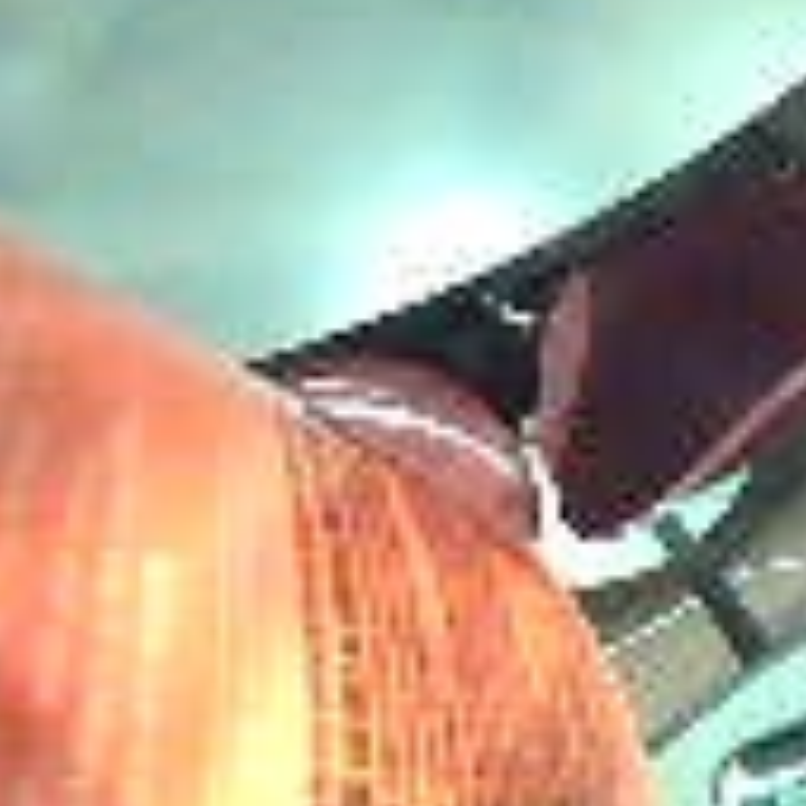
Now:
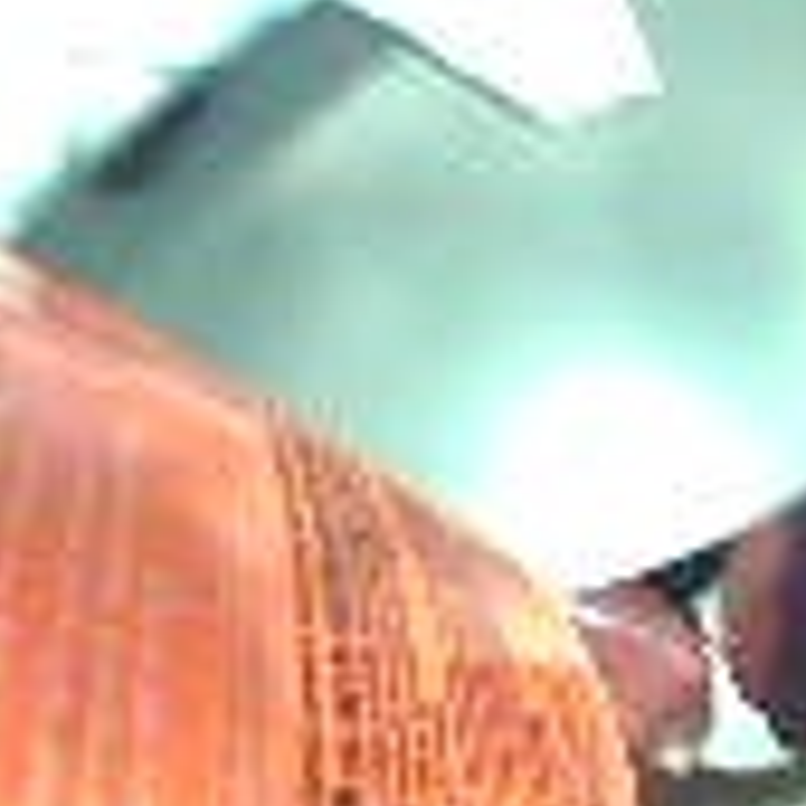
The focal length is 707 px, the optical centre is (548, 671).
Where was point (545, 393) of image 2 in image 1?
[248, 113]
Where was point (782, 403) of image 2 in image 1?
[535, 121]
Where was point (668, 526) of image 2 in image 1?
[408, 263]
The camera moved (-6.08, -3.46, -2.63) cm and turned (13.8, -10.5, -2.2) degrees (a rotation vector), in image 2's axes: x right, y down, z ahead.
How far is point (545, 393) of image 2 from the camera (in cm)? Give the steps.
Match in image 1: (248, 113)
Lens distortion: too large to triangulate
Depth ≈ 30.0 cm
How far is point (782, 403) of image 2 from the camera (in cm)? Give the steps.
Match in image 1: (535, 121)
Lens distortion: too large to triangulate
Depth ≈ 32.6 cm
